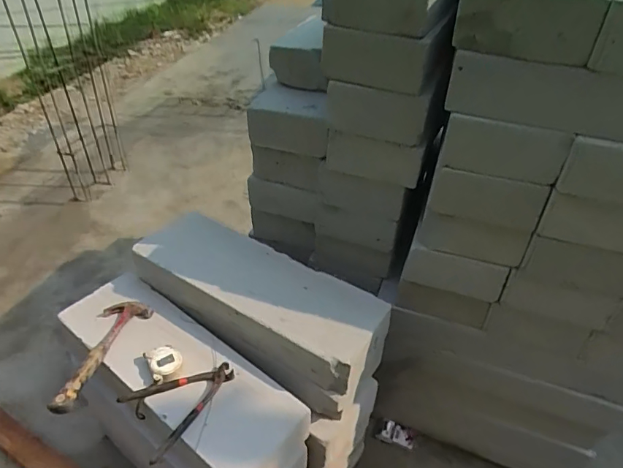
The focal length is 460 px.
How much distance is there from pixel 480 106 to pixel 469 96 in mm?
26

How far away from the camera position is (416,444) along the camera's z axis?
141.4cm

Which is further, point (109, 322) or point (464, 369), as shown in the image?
point (464, 369)

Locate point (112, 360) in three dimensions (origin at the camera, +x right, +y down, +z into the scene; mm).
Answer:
(-433, 275, 1005)

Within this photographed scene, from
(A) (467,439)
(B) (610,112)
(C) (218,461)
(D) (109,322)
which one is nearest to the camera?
(B) (610,112)

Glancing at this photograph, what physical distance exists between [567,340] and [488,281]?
21.6 cm

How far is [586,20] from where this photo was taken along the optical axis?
66.0 cm

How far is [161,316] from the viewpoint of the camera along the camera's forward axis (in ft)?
3.653

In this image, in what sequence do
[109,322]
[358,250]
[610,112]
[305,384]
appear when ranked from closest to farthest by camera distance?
[610,112] < [305,384] < [109,322] < [358,250]

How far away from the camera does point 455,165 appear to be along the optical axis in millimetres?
855

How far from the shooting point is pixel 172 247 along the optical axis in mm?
1158

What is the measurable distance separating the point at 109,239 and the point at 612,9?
228.5cm

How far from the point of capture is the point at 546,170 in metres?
0.800

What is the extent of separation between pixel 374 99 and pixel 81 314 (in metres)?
0.842

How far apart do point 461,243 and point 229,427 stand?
0.583 meters

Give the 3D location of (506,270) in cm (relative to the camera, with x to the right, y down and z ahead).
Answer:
(39.8, 7.3, 95.6)

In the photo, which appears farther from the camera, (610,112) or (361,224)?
(361,224)

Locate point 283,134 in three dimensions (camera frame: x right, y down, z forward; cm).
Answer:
(-7.2, -25.0, 116.1)

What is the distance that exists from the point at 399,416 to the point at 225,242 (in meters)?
0.769

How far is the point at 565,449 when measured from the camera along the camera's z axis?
47.47 inches

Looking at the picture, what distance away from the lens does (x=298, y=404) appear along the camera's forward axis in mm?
930

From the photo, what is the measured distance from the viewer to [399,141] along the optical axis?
0.958 metres
